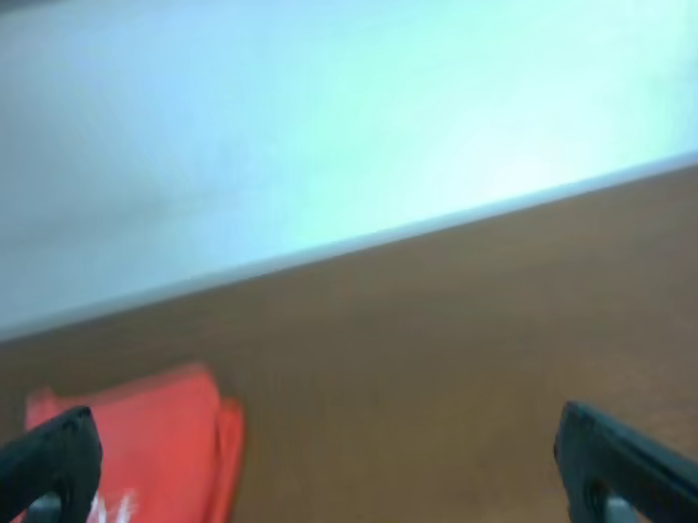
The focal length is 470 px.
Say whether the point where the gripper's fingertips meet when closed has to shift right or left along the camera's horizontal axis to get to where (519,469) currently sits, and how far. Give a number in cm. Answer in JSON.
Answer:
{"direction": "right", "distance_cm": 12.4}

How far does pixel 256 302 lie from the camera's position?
591mm

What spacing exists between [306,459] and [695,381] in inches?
12.21

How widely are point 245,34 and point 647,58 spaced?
533 millimetres

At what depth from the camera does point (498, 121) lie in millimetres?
645

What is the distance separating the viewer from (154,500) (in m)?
0.333

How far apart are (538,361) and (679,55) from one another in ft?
1.690

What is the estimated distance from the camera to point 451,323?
1.600ft

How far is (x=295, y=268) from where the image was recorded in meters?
0.647

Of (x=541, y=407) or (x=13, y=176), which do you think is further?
(x=13, y=176)

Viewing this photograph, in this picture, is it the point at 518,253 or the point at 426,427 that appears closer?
the point at 426,427

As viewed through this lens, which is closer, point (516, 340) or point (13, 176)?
point (516, 340)

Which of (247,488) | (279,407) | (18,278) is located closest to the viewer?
(247,488)

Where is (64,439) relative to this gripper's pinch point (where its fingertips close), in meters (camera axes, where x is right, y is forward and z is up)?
(-0.046, -0.014, 0.002)

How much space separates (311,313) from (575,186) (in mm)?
440

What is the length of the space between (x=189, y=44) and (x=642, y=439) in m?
0.590

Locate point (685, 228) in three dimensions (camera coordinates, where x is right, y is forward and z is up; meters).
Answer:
(0.391, 0.558, 0.038)

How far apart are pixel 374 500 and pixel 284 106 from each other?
0.454 metres

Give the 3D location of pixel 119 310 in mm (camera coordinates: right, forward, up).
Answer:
(-315, 635, -67)

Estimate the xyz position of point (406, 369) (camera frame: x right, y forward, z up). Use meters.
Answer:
(0.053, 0.442, -0.101)

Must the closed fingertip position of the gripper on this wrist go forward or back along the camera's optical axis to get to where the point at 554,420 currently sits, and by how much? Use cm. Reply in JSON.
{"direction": "forward", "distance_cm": 27.0}

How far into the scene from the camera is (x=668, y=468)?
68 mm

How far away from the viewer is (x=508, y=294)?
51.4 centimetres

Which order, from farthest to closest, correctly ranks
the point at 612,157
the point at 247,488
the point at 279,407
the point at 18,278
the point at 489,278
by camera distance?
the point at 612,157 > the point at 18,278 > the point at 489,278 > the point at 279,407 > the point at 247,488

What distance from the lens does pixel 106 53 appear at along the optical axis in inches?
20.79

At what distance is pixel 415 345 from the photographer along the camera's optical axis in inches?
18.44

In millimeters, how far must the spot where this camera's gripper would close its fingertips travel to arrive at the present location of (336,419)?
326
